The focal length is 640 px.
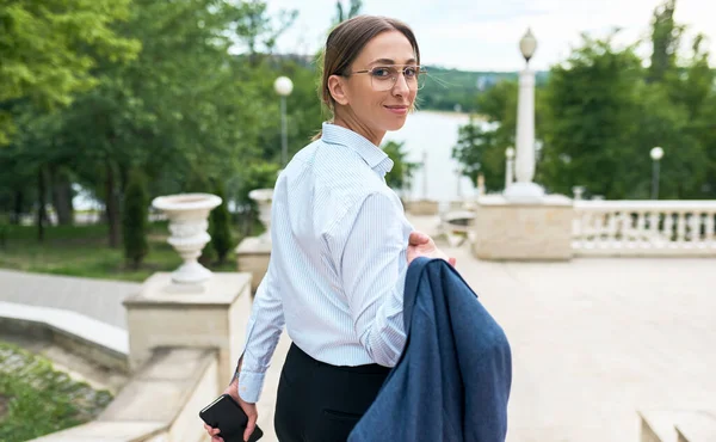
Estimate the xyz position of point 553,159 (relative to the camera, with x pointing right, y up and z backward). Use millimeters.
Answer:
(10102, 3182, -33219)

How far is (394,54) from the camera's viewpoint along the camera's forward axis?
4.32ft

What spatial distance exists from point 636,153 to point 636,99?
309 centimetres

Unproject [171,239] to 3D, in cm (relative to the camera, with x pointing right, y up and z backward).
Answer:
(-128, -13, -439)

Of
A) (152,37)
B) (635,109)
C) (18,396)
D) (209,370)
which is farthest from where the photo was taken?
(635,109)

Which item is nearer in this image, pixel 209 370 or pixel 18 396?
pixel 209 370

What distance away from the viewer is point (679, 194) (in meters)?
35.1

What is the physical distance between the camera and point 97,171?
26.4 metres

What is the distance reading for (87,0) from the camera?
9.45 meters

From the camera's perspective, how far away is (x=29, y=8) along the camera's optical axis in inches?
355

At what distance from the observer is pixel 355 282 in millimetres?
1176

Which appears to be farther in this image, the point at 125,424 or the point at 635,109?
the point at 635,109

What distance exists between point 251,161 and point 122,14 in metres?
13.2

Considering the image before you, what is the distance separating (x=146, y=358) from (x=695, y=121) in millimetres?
35513

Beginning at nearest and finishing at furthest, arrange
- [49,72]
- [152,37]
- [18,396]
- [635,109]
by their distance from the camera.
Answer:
[18,396]
[49,72]
[152,37]
[635,109]

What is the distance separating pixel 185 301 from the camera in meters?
3.97

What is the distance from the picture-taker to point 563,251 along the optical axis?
9242 mm

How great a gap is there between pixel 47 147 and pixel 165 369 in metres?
20.0

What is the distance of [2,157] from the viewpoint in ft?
72.8

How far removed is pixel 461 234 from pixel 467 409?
61.4 feet

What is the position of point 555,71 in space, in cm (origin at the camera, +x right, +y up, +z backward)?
(940, 713, -3053)

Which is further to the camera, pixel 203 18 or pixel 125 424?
pixel 203 18

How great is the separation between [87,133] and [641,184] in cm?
2653
